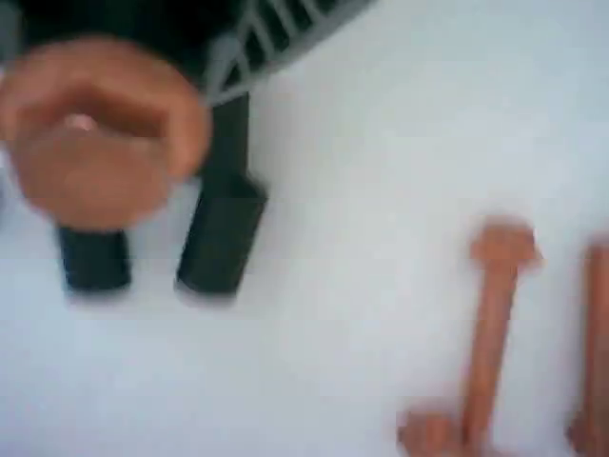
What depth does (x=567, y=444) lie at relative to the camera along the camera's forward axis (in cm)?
22.3

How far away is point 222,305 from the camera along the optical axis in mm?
258

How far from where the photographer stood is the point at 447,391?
0.236 metres

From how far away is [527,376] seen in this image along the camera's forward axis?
23.9 cm

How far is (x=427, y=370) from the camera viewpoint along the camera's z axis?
0.792 ft

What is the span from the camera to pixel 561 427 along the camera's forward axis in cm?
22.7

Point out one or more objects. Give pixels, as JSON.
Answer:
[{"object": "bolt", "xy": [99, 133]}]
